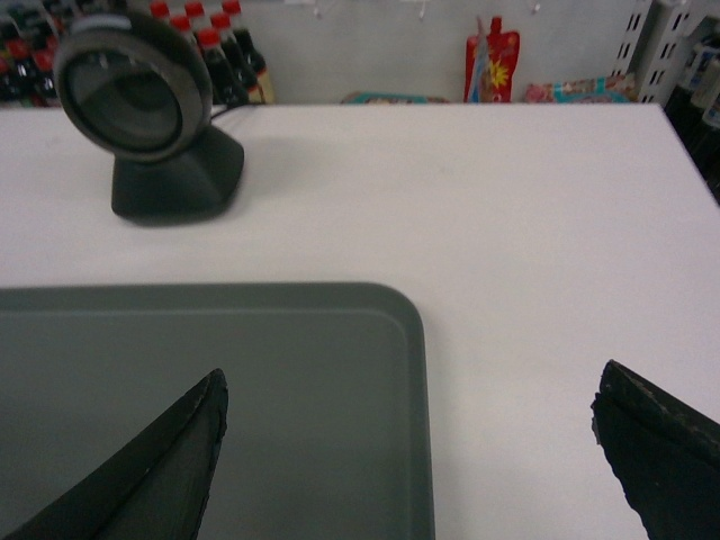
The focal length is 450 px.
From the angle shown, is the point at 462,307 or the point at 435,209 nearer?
the point at 462,307

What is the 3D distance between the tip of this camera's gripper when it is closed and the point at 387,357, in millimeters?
149

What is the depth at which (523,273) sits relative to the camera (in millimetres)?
287

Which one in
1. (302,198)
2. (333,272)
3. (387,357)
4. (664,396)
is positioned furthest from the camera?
(302,198)

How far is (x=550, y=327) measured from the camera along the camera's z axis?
25.9 cm

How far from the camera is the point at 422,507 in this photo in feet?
0.61

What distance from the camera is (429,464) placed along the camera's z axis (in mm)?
192

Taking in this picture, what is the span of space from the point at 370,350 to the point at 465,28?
0.78 metres

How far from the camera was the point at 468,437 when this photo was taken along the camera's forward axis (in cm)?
21.9

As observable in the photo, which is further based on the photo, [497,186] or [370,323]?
[497,186]

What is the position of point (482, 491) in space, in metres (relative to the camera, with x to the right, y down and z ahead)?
(0.052, 0.097, 0.202)

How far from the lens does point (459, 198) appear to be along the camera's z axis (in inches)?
13.41

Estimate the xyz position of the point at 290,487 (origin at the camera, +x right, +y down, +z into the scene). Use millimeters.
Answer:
(-35, 97, 206)

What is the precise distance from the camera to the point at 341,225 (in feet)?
1.08

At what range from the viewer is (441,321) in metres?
0.27

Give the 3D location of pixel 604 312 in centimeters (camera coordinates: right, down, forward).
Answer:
(13.9, 2.1, 26.4)

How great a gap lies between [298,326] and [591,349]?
16.6 cm

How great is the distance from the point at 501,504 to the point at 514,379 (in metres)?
0.06

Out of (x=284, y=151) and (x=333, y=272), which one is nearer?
(x=333, y=272)

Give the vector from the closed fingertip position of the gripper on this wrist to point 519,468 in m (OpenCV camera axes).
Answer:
(0.061, 0.066, 0.106)

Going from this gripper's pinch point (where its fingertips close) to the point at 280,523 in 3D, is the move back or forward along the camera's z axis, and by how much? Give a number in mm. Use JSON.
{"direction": "forward", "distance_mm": 95}

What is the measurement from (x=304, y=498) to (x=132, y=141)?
0.844ft

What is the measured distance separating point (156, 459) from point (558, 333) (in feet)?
0.76

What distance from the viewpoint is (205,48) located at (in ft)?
2.18

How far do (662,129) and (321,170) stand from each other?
294 millimetres

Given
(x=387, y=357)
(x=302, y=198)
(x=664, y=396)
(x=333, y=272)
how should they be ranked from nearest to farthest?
1. (x=664, y=396)
2. (x=387, y=357)
3. (x=333, y=272)
4. (x=302, y=198)

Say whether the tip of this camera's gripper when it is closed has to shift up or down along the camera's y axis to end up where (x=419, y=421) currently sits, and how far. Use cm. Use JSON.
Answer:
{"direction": "down", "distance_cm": 4.5}
